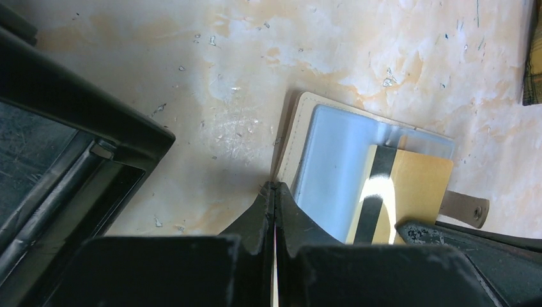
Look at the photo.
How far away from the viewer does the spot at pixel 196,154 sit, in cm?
Close to 13.1 centimetres.

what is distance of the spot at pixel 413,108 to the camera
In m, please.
I'd estimate 0.193 metres.

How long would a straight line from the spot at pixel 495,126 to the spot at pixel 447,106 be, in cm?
approx 8.0 centimetres

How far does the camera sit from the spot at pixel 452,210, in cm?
It's 20.3 centimetres away.

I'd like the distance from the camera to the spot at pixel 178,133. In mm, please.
About 125 millimetres from the camera.

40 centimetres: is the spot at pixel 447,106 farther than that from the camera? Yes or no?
No

